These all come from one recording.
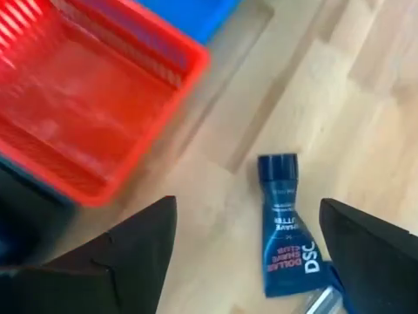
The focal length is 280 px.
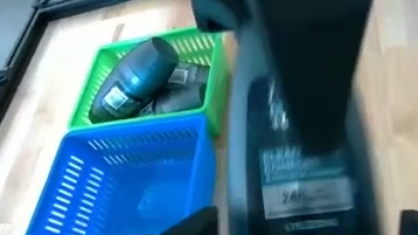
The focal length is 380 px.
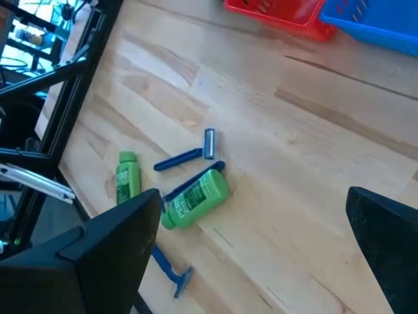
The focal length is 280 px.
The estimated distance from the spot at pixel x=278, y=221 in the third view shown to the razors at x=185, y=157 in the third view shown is 15cm.
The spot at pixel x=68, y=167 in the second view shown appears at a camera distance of 38cm.
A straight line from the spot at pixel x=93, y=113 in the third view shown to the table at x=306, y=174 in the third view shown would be 43cm long.
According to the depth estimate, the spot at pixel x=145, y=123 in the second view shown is 36cm from the camera.
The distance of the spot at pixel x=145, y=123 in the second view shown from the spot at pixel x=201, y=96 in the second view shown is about 6cm.
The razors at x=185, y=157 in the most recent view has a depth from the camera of 37cm.
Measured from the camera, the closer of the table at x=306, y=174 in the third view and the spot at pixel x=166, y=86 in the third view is the table at x=306, y=174 in the third view.
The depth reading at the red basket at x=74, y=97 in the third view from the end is 24cm.
